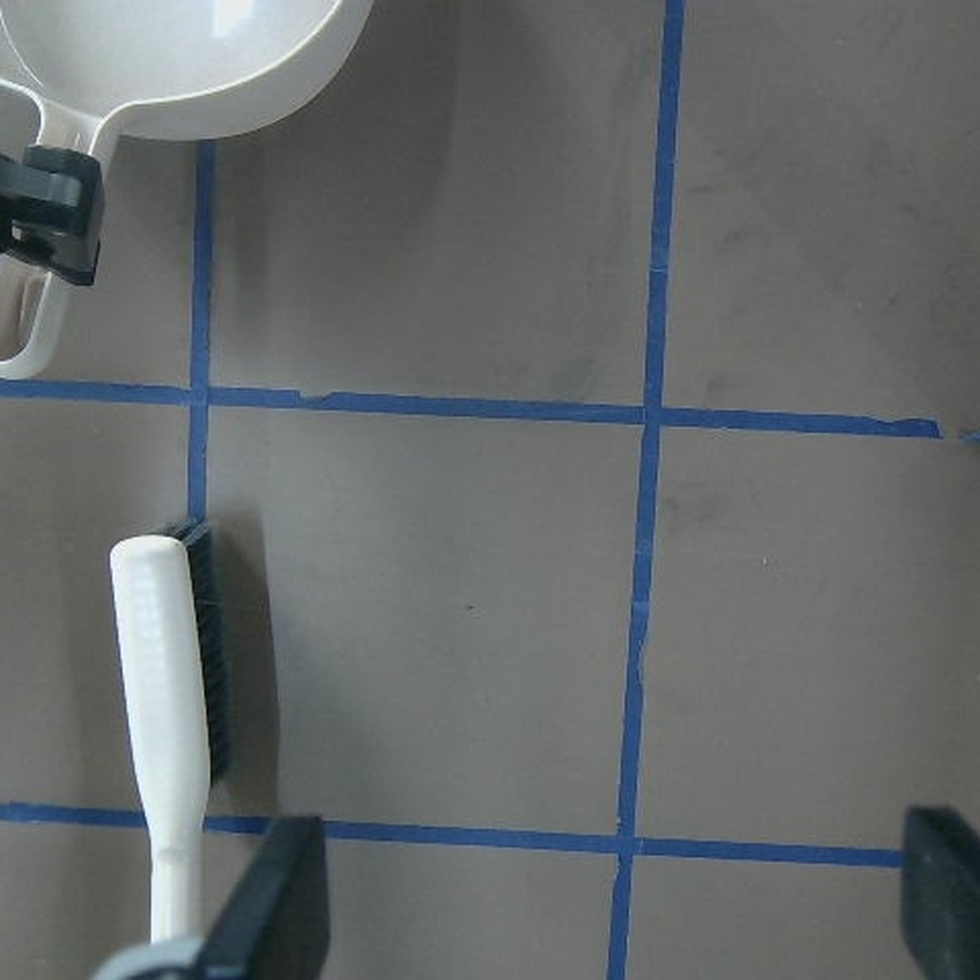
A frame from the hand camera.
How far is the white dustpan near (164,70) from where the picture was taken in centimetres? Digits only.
49
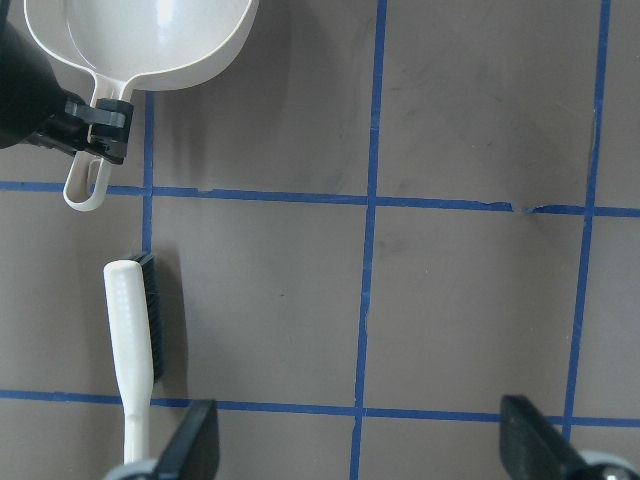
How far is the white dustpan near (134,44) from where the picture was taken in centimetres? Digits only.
48
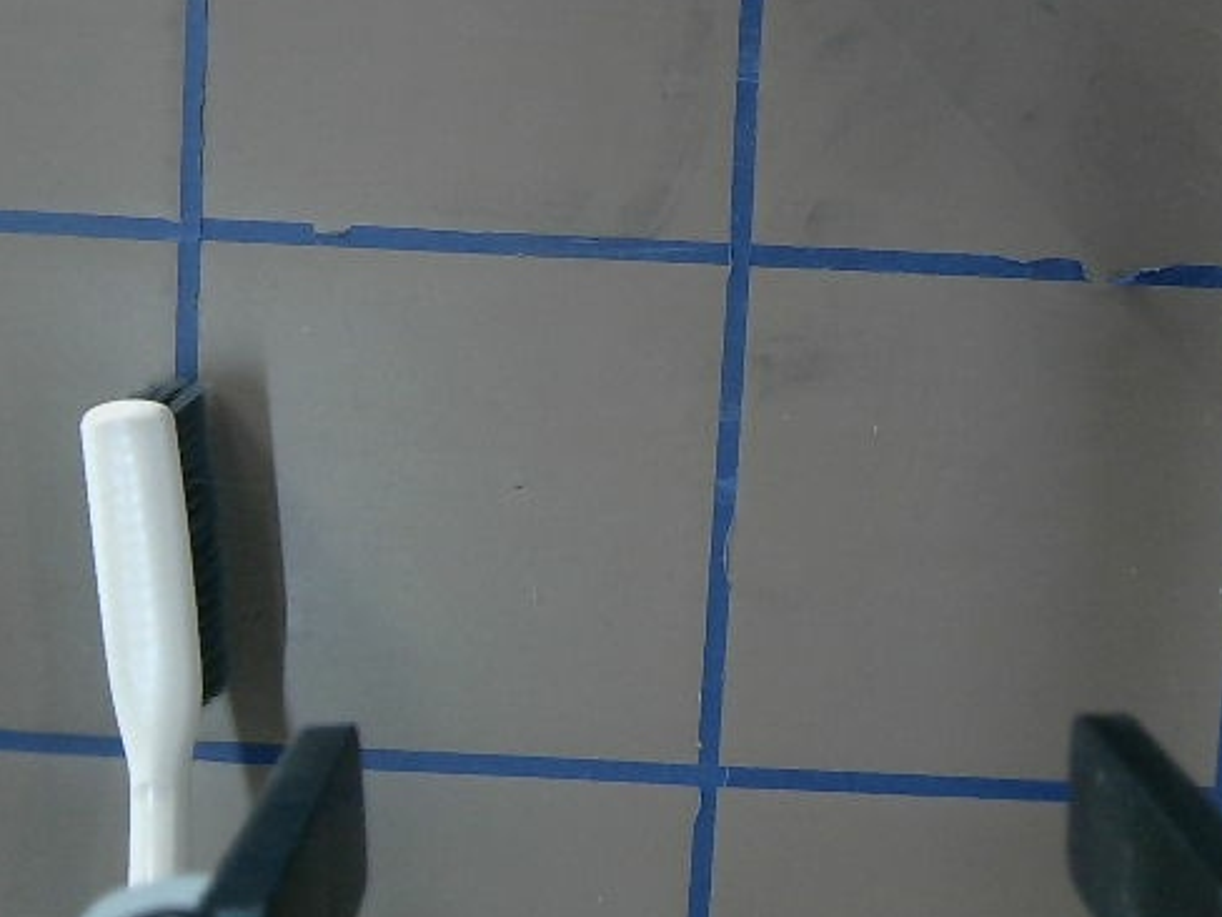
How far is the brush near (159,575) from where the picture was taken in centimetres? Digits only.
47
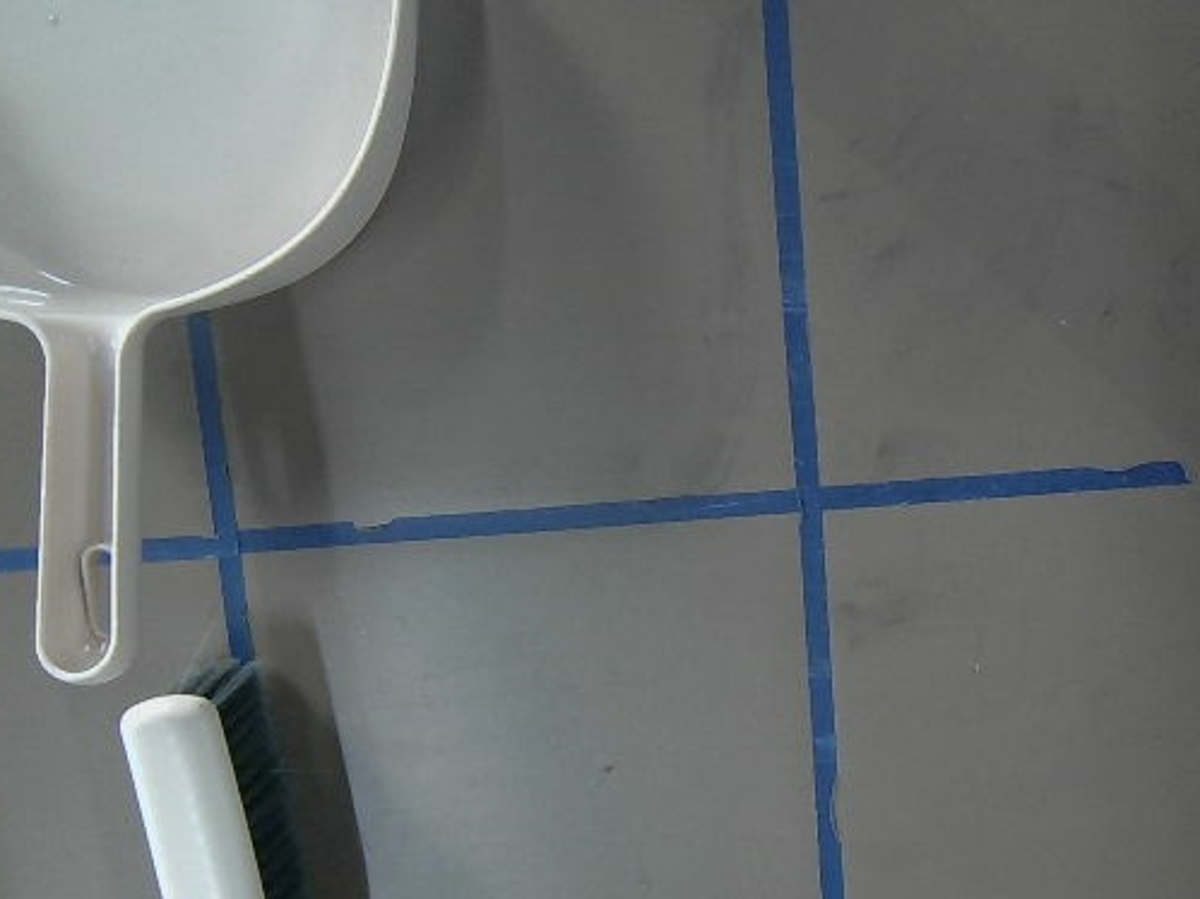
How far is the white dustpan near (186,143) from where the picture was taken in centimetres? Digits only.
44
